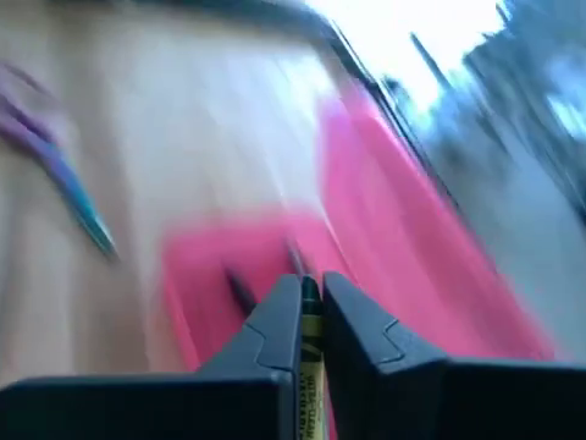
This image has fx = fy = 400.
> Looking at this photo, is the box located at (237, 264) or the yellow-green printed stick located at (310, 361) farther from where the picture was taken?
the box
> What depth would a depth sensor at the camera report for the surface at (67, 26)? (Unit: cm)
40.9 centimetres
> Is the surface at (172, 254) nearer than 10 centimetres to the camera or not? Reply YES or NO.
NO
